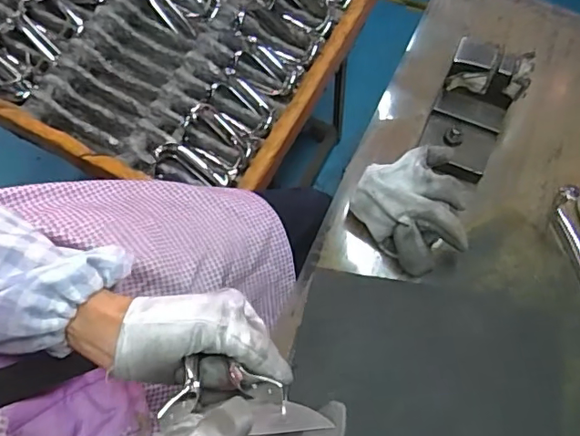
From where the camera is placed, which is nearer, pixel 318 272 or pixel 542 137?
pixel 318 272

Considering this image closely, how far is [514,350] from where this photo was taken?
41.2cm

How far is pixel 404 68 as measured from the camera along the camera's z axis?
514 mm

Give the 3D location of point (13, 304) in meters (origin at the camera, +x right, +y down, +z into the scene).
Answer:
(-0.163, 0.051, 0.307)

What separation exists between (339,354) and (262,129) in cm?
45.6

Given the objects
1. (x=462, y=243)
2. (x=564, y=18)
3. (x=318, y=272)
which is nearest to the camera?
(x=462, y=243)

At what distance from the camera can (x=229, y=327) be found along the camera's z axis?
312 millimetres

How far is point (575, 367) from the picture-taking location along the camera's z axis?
16.35 inches

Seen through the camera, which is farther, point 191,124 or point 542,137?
point 191,124

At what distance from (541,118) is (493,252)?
0.484 feet

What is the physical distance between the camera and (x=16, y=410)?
1.093 ft

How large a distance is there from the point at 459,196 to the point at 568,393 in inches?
6.86

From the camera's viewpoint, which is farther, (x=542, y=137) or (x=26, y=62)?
(x=26, y=62)

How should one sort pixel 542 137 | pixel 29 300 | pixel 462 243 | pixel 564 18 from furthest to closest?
pixel 564 18, pixel 542 137, pixel 462 243, pixel 29 300

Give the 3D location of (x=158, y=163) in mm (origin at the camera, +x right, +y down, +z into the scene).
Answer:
(-195, -80, 774)

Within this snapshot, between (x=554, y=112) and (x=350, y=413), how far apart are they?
0.342m

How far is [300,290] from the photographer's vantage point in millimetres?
454

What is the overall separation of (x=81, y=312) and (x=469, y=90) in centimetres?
36.5

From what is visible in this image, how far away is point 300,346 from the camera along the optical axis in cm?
42.2

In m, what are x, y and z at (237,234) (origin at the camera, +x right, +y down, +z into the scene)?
(-0.058, 0.018, 0.572)

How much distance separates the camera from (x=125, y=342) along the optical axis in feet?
1.046

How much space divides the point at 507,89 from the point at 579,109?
117mm

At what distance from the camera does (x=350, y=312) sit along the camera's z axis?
0.430 m
